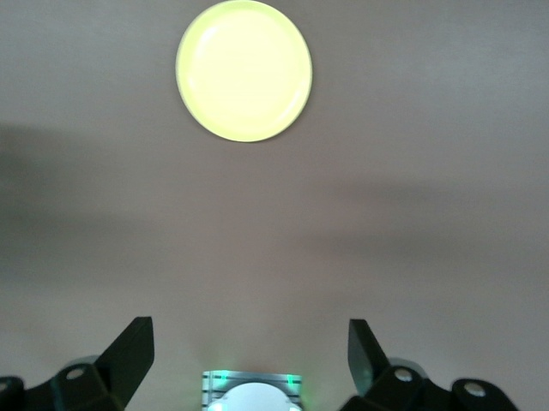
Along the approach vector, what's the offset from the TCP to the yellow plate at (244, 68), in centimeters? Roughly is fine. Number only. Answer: 33
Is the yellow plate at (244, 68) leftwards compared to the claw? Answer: yes
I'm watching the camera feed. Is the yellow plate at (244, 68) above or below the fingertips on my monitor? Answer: above
